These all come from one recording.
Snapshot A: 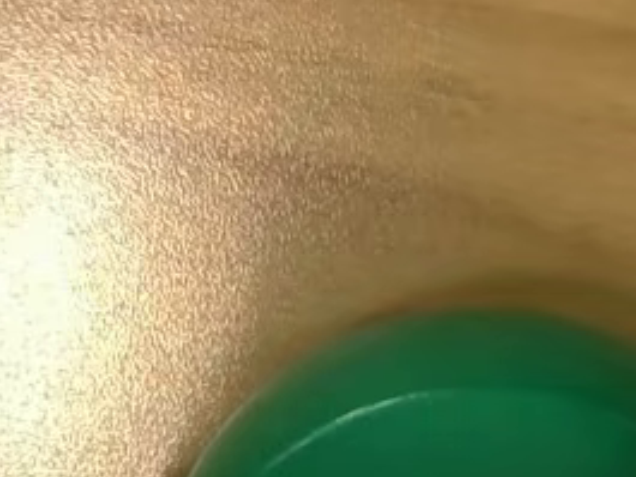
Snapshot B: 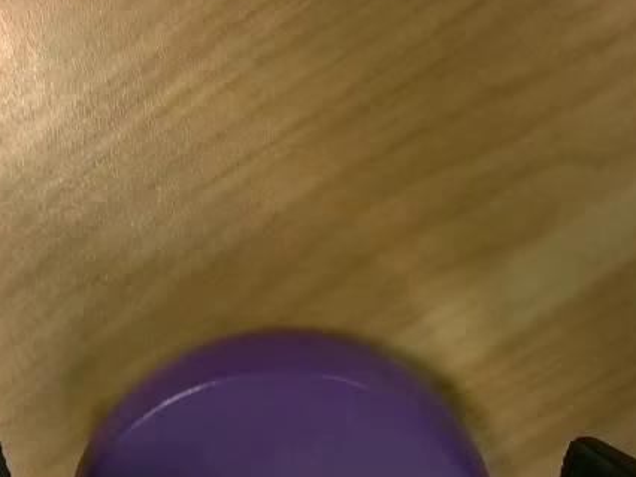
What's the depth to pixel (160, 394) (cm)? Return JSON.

{"answer_cm": 9.2}

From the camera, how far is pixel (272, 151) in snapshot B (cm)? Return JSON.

{"answer_cm": 10.7}

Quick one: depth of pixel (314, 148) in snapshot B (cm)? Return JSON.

{"answer_cm": 10.7}

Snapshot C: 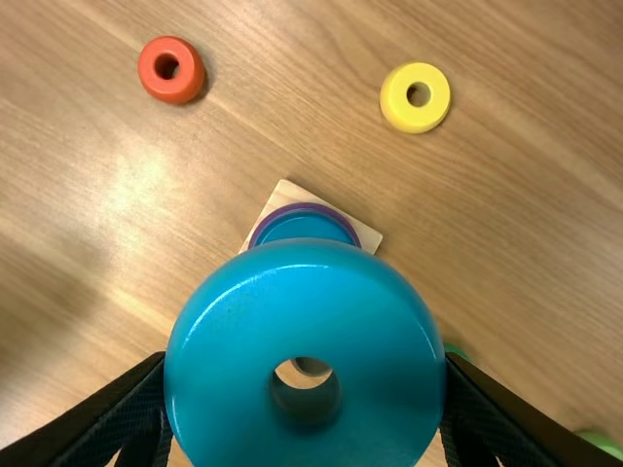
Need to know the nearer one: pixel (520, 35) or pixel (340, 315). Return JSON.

{"answer": "pixel (340, 315)"}

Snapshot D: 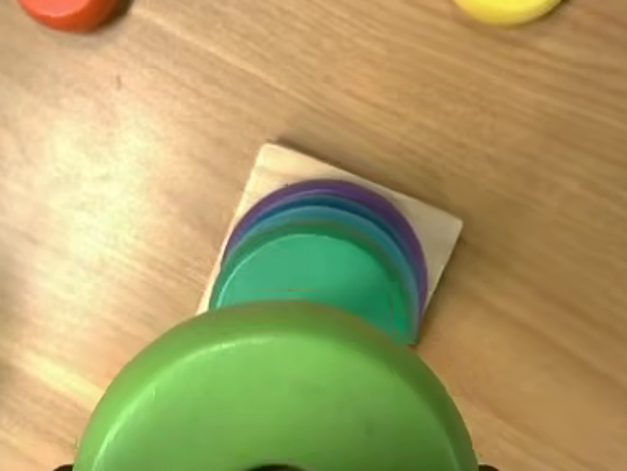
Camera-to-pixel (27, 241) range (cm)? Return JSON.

{"answer_cm": 27.8}

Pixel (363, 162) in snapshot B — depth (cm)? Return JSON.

{"answer_cm": 10.8}

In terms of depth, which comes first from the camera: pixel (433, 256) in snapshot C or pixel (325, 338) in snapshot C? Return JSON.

{"answer": "pixel (325, 338) in snapshot C"}

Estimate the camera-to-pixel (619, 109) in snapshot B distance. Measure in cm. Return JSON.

{"answer_cm": 11.0}

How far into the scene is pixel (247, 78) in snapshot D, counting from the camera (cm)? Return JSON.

{"answer_cm": 26.4}

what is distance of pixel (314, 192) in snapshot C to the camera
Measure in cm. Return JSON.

{"answer_cm": 28.2}

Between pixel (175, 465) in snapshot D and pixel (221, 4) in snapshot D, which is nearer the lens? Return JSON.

{"answer": "pixel (175, 465) in snapshot D"}

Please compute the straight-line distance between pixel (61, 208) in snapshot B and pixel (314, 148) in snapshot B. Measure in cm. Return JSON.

{"answer_cm": 4.8}

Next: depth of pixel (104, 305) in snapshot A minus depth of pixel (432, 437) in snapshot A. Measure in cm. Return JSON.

{"answer_cm": 2.2}

